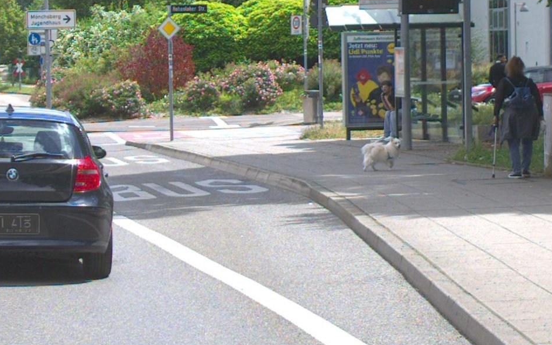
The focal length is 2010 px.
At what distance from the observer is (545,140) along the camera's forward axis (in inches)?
1039

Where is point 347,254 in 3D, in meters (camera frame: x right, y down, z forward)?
(0.66, 0.75, 18.59)

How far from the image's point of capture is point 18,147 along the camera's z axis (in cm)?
1718

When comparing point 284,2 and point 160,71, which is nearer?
point 160,71

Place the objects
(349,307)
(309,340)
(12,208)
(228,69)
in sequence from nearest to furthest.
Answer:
(309,340) → (349,307) → (12,208) → (228,69)

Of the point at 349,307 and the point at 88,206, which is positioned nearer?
the point at 349,307

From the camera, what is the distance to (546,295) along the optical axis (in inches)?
533

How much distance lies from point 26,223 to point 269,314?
2488 mm

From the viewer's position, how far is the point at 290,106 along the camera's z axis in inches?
2583

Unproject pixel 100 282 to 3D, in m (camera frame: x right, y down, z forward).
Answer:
(-1.45, 0.91, 16.62)

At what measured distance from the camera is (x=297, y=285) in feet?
52.2

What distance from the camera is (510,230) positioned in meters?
19.0

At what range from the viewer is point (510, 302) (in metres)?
13.2

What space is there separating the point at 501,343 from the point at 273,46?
212ft

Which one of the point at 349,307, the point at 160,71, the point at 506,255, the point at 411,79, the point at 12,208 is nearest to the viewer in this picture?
the point at 349,307

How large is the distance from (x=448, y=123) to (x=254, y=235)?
66.7 ft

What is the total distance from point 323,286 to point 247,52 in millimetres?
60467

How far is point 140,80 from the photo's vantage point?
67861mm

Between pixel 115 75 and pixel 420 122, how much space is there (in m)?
36.7

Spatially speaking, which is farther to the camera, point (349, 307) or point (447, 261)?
point (447, 261)

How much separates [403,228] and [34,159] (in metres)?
5.22

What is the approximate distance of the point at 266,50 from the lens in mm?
76255

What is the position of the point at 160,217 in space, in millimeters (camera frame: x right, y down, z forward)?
(-1428, 554, 24731)
